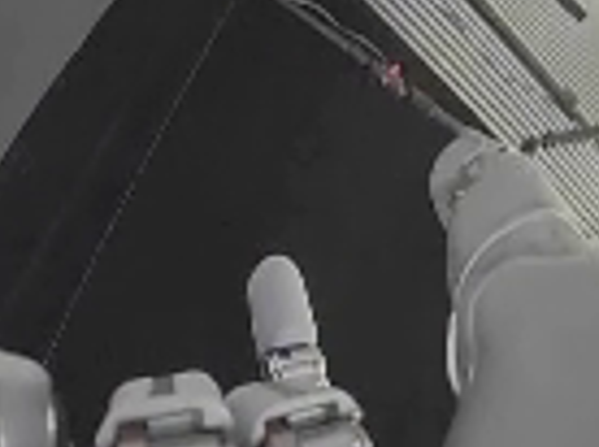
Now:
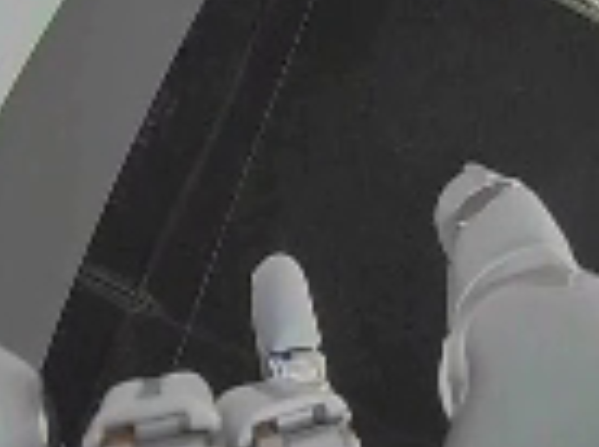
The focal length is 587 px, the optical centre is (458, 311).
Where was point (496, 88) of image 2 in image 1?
[373, 199]
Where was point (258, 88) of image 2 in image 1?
[123, 167]
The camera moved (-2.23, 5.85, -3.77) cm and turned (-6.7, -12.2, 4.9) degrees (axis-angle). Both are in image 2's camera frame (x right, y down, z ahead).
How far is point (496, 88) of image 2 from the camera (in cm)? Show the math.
In image 1: (373, 199)
Lens distortion: too large to triangulate
Depth by eye ~ 114.8 cm
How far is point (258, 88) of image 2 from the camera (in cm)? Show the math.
In image 1: (123, 167)
Lens distortion: too large to triangulate
Depth by eye ~ 93.7 cm
